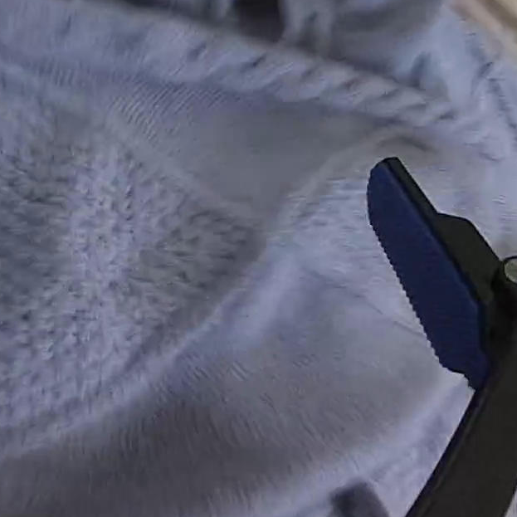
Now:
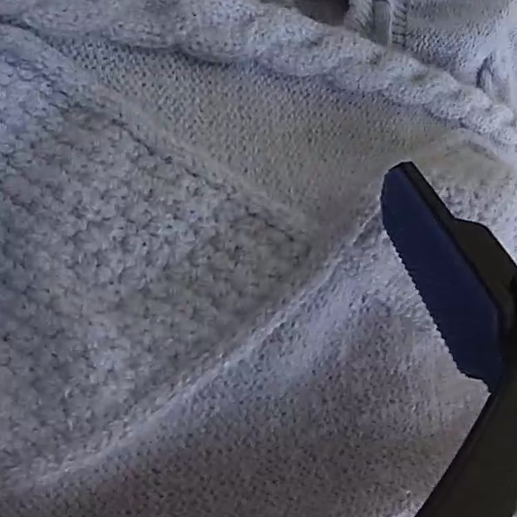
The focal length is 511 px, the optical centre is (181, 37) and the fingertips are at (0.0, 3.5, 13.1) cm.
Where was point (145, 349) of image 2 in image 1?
[136, 322]
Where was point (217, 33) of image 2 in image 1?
[172, 59]
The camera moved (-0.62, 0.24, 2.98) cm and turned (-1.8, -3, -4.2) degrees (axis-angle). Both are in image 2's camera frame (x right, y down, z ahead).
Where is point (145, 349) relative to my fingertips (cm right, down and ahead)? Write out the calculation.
Same point in image 1: (136, 322)
Lens distortion: too large to triangulate
Estimated depth ≈ 8.9 cm
Right of the camera ≈ -0.7 cm
Down from the camera ≈ 6.3 cm
From the fingertips = (right, down, depth) - fingertips = (-0.7, 6.3, 8.9) - (0.0, 3.5, 13.1) = (-0.7, 2.8, -4.2) cm
Would closing now pinch that exact spot? maybe
